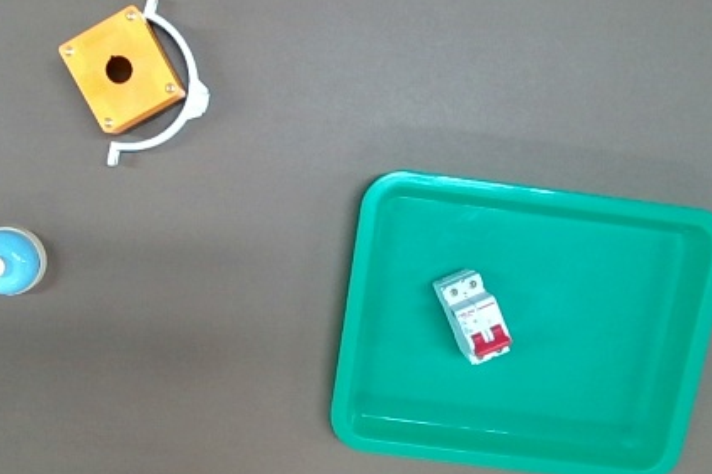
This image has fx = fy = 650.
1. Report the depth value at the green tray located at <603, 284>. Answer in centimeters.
About 60.4 cm.
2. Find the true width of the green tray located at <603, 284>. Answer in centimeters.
That'd be about 32.8 cm.
